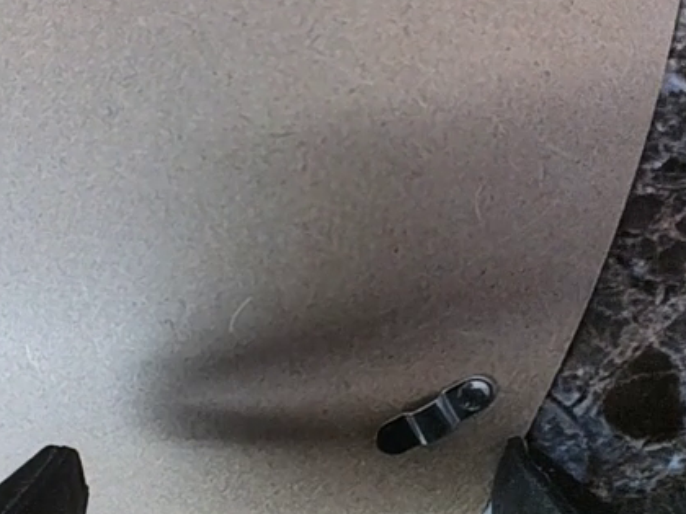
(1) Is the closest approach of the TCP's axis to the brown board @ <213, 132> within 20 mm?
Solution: No.
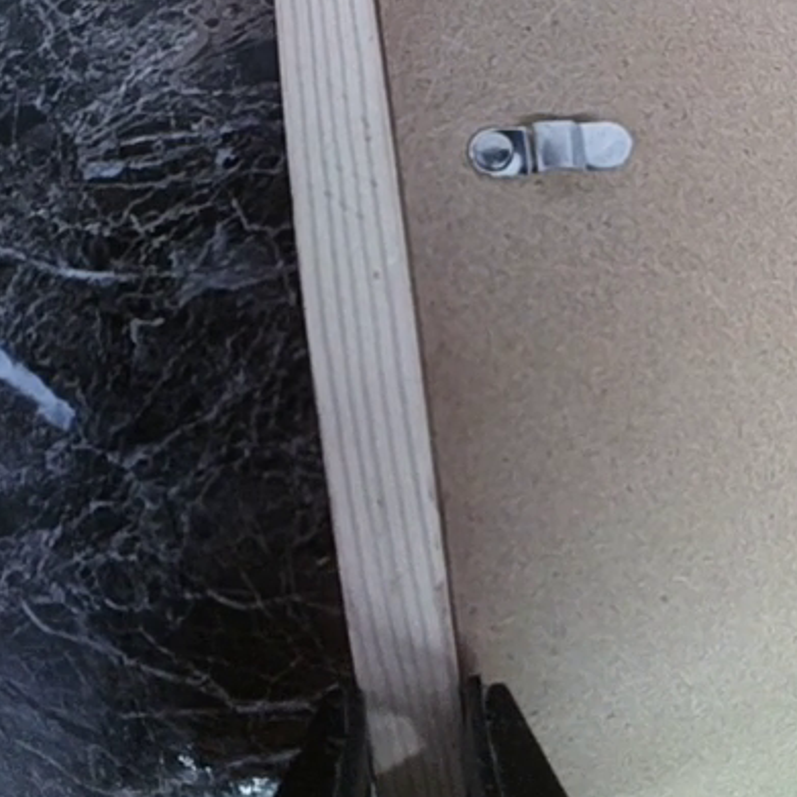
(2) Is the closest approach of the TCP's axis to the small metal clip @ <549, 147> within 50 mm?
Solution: No.
